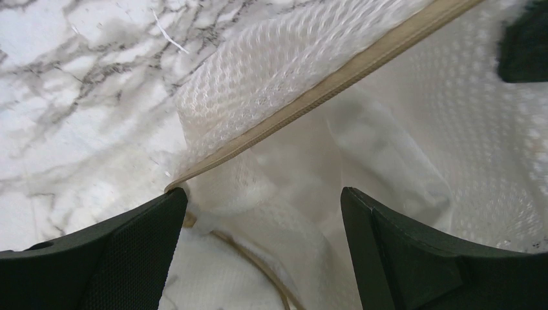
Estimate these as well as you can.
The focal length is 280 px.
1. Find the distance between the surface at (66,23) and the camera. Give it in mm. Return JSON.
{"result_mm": 200}
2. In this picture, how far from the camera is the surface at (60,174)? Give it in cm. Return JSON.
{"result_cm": 19.6}
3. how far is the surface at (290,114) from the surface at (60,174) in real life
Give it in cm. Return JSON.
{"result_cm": 18.7}
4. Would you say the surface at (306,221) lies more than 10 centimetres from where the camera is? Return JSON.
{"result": true}
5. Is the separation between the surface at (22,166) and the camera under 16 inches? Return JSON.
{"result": true}
